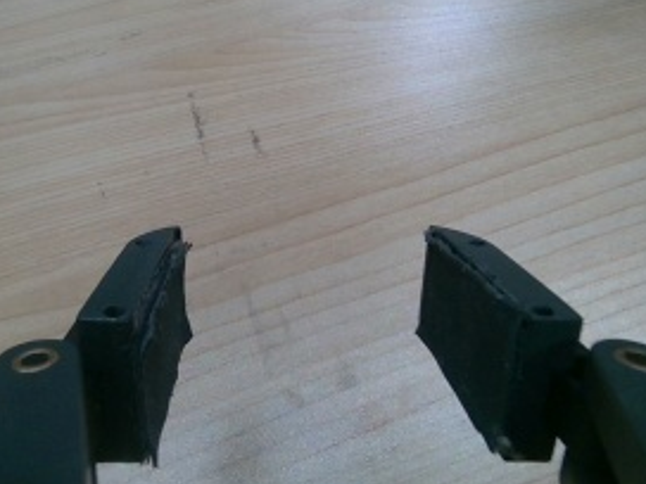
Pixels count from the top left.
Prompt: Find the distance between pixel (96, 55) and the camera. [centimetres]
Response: 23.5 centimetres

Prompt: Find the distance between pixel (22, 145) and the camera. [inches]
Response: 8.0 inches

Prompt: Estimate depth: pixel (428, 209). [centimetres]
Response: 18.8 centimetres

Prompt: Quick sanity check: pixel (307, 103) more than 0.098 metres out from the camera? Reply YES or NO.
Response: YES

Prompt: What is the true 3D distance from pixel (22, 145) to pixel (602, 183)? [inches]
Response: 8.9 inches

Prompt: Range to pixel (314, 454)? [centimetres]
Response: 14.1 centimetres

